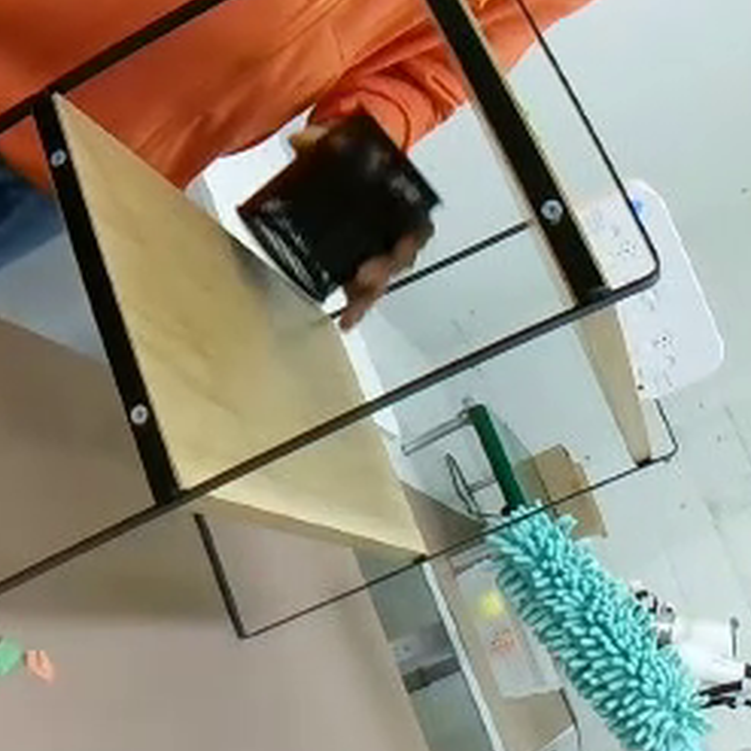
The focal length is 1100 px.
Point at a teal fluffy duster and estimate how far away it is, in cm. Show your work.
Location: (557, 588)
Edge pixels: (572, 683), (651, 621)
Apparent size = sqrt((651 - 572)^2 + (683 - 621)^2) = 100 px
Physical size ≈ 9.6 cm
Distance = focal length * physical size / apparent size = 1100 * 9.6 / 100 = 105.6 cm
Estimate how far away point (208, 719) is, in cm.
72.4
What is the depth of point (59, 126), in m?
0.46
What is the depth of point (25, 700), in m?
0.54
